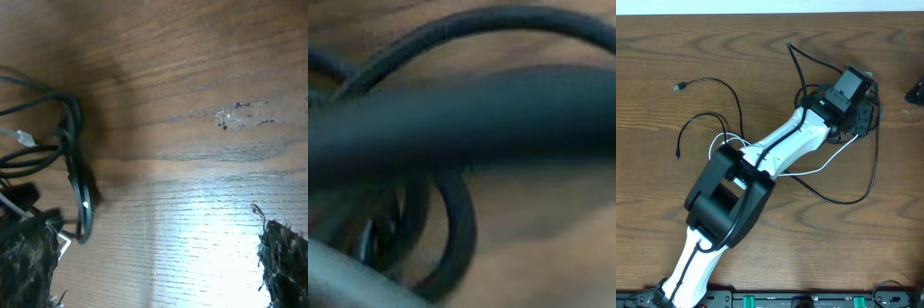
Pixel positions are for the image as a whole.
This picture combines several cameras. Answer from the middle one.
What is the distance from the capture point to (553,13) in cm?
16.5

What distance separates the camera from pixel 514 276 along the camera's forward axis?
0.153 m

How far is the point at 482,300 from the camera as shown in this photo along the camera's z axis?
5.93 inches

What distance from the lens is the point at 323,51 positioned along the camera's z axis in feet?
0.492

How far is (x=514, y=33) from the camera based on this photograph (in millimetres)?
162

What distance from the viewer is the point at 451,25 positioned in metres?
0.159

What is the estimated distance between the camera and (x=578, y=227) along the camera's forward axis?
15.9 cm

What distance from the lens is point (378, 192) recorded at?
0.480 ft

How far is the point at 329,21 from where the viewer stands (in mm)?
152
